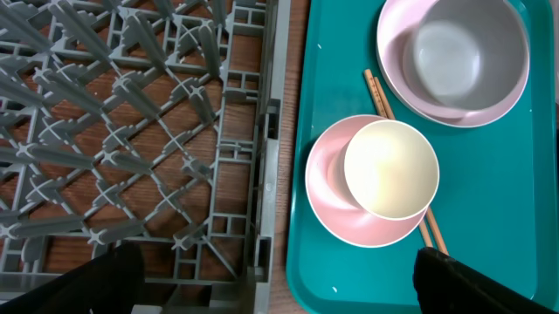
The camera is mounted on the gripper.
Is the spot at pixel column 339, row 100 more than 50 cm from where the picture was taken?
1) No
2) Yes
1

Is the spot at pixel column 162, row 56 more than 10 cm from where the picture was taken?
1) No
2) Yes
2

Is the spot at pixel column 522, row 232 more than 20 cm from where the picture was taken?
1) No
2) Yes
2

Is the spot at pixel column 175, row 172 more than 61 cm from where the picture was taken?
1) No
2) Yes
1

